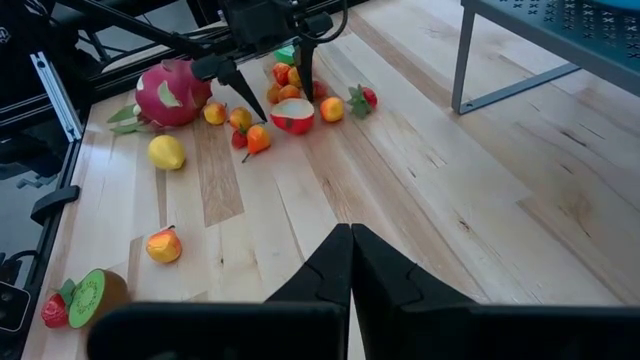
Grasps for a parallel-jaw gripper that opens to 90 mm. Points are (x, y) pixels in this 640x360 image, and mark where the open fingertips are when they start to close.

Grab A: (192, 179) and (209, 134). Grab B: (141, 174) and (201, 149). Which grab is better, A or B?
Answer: B

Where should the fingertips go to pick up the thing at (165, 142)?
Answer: [[150, 173], [192, 146]]

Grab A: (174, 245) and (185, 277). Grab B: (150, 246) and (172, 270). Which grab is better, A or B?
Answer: B

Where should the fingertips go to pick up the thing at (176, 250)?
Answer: [[149, 270], [189, 231]]

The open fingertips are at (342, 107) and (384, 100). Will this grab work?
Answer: No

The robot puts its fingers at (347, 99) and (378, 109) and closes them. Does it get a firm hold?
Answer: Yes

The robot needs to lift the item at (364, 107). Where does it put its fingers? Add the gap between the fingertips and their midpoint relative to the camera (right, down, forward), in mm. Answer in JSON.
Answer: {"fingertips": [[348, 95], [378, 112]], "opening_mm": 59, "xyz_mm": [56, -103, 429]}

